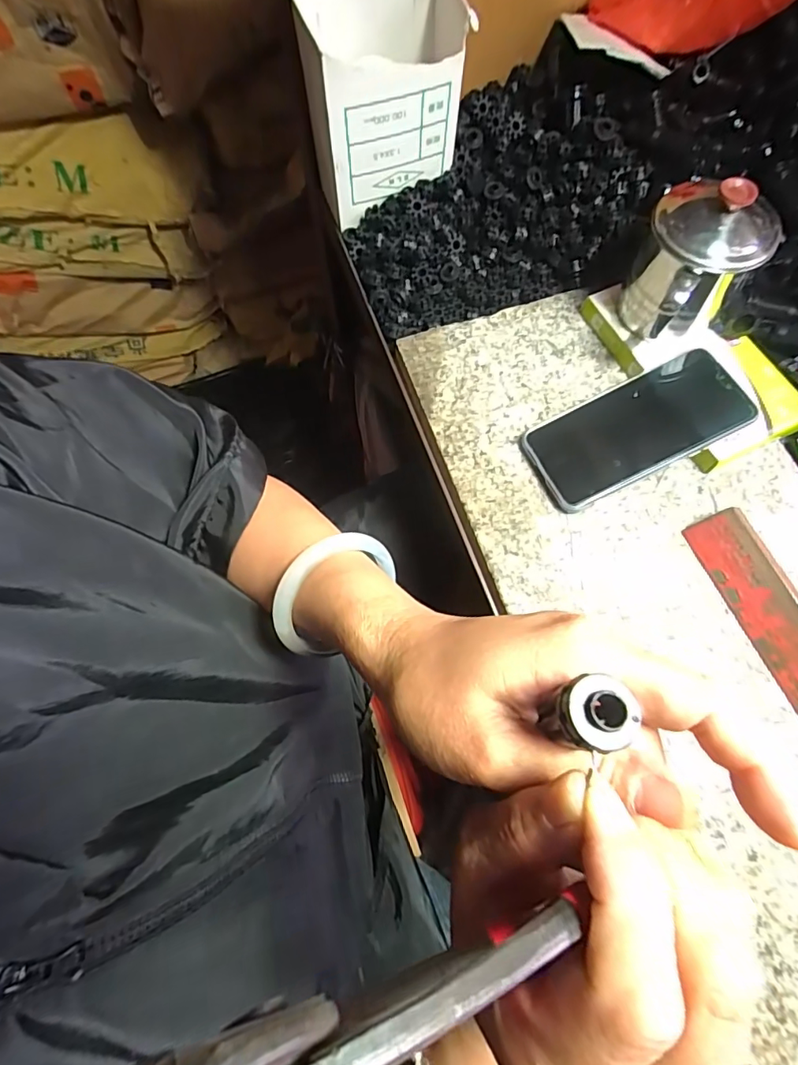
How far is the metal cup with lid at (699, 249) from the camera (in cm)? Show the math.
Edge pixels: (620, 323), (765, 198)
True size across the view ≈ 13.7 cm
Apparent size = sqrt((765 - 620)^2 + (323 - 198)^2) = 191 px
Focal length ≈ 490 px
Distance from the camera = focal length * true size / apparent size = 490 * 13.7 / 191 = 35.1 cm
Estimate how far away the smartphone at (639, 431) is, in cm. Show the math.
Edge pixels: (539, 479), (735, 380)
True size across the view ≈ 16.6 cm
Apparent size = sqrt((735 - 539)^2 + (479 - 380)^2) = 220 px
Distance from the camera = focal length * true size / apparent size = 490 * 16.6 / 220 = 37.0 cm
